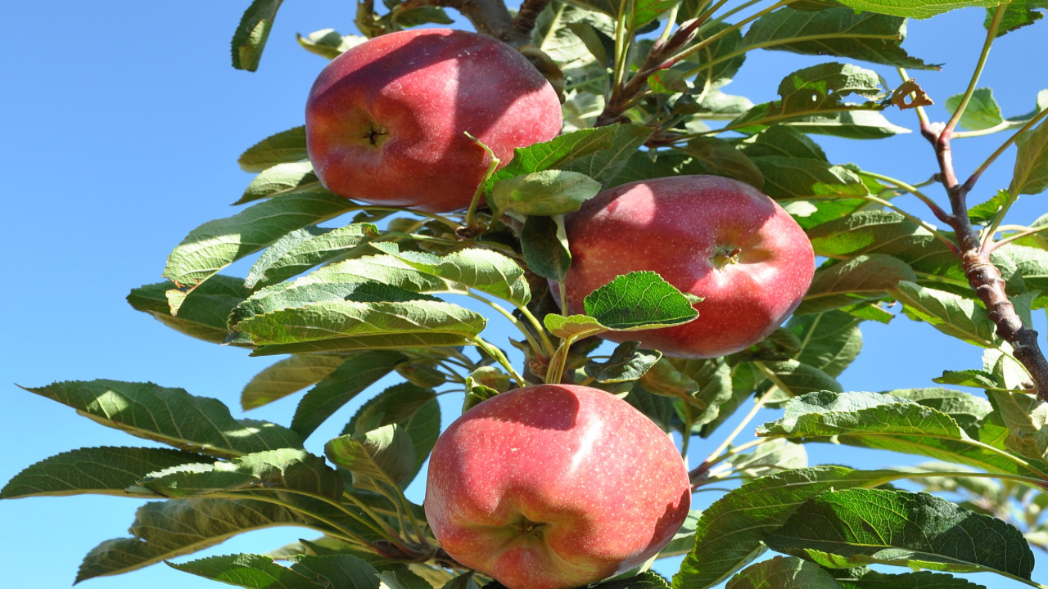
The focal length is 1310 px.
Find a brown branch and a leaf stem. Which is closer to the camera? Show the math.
Brown branch: at (643, 71), depth ~ 39.6 cm
Leaf stem: at (733, 434), depth ~ 46.9 cm
Comparison: 39.6 < 46.9
Answer: brown branch
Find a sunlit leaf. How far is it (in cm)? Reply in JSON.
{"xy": [169, 417], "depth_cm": 39.4}
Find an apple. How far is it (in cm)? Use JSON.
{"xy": [423, 116], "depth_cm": 36.0}
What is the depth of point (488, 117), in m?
0.365
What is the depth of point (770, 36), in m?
0.411
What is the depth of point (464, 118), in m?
0.362
